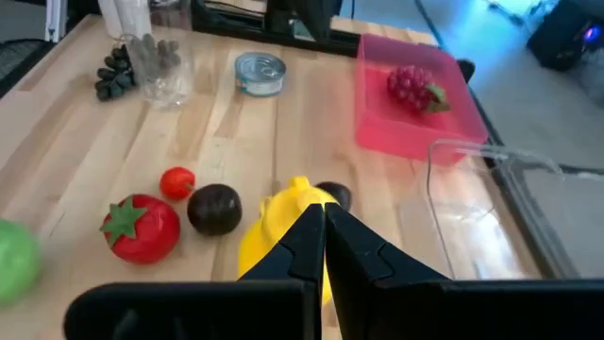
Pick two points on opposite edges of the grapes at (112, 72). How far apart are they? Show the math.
Physical span ~ 6.6 cm
Edges: (108, 55), (118, 97)
Span in the image = sqrt((118 - 108)**2 + (97 - 55)**2) = 43 px
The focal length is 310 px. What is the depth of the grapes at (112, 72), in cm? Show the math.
Distance from the camera = focal length * physical span / span in the image = 310 * 6.6 / 43 = 47.6 cm
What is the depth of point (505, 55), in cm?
290.2
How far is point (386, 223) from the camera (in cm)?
39.5
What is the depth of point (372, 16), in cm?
289.9
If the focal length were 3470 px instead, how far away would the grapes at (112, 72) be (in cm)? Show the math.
Distance from the camera = focal length * physical span / span in the image = 3470 * 6.6 / 43 = 532.6 cm
